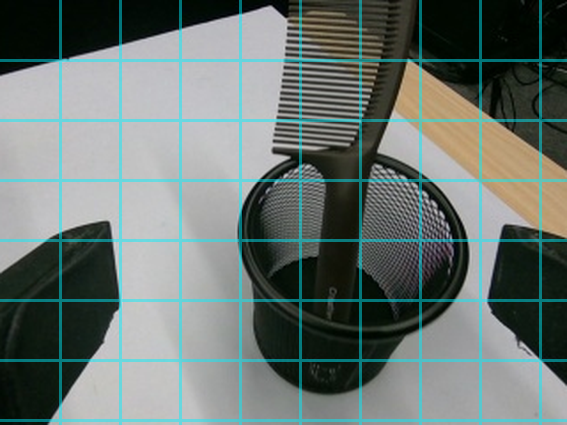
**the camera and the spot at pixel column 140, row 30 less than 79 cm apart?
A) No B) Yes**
B) Yes

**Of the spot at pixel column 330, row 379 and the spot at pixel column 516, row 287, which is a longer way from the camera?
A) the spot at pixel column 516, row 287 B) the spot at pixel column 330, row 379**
B) the spot at pixel column 330, row 379

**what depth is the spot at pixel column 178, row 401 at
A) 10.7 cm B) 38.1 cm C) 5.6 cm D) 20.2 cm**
D) 20.2 cm

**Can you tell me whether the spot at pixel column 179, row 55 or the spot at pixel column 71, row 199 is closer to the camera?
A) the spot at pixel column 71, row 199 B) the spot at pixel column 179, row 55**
A) the spot at pixel column 71, row 199

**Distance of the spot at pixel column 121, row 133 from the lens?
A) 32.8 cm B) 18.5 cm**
A) 32.8 cm

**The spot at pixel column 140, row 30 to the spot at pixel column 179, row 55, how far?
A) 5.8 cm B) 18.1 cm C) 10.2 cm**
C) 10.2 cm

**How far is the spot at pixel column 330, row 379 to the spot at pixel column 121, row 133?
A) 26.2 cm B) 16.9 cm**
A) 26.2 cm

